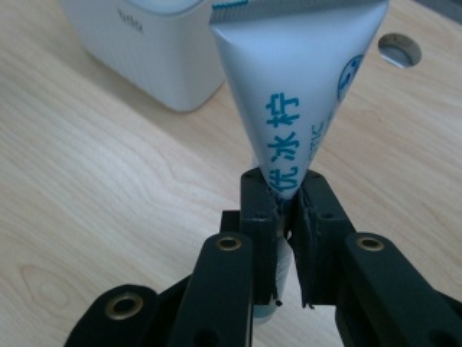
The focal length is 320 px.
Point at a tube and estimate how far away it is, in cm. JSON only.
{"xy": [301, 87], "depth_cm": 6.5}
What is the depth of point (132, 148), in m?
0.270
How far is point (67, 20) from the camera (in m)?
0.319
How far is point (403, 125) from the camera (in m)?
0.305
